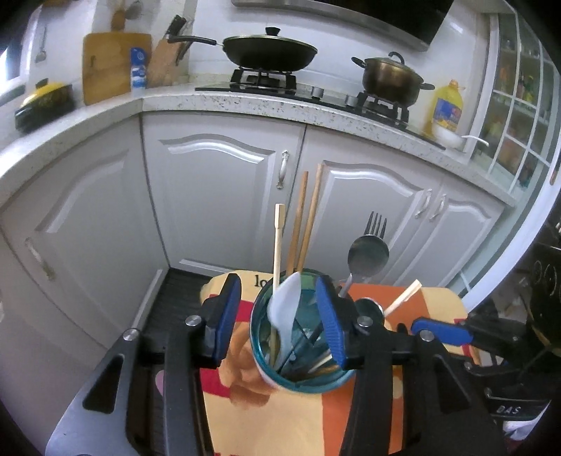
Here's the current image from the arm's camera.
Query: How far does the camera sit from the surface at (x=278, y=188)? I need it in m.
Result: approximately 0.58 m
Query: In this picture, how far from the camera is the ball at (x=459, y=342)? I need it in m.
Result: can't see any ball
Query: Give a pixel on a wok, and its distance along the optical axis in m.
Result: (x=270, y=49), 0.47 m
